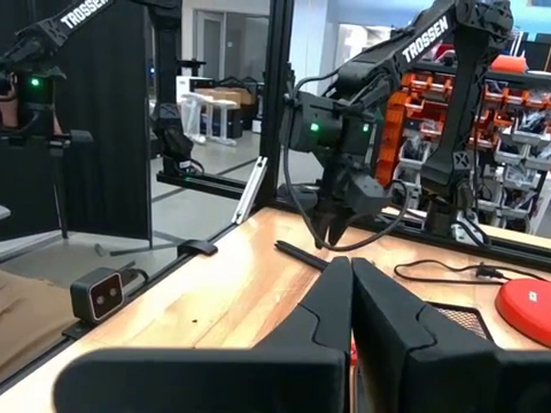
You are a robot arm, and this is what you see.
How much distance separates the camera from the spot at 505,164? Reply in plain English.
From where the picture was taken, the spot at 505,164 is about 1.90m away.

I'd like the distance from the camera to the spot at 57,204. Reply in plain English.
The camera sees the spot at 57,204 at a depth of 2.27m.

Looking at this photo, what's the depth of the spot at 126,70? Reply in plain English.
In this image, the depth of the spot at 126,70 is roughly 1.93m.

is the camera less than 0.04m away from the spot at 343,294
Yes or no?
No

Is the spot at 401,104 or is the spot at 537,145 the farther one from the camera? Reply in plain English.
Checking the spot at 401,104 against the spot at 537,145, the farther from the camera turns out to be the spot at 401,104.

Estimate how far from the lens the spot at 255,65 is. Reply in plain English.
The spot at 255,65 sits 5.04m from the camera.

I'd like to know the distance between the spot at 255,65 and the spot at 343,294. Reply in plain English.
The distance of the spot at 255,65 from the spot at 343,294 is about 5.32m.

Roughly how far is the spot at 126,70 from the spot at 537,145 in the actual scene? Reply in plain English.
Measured point to point, the spot at 126,70 and the spot at 537,145 are 2.14m apart.

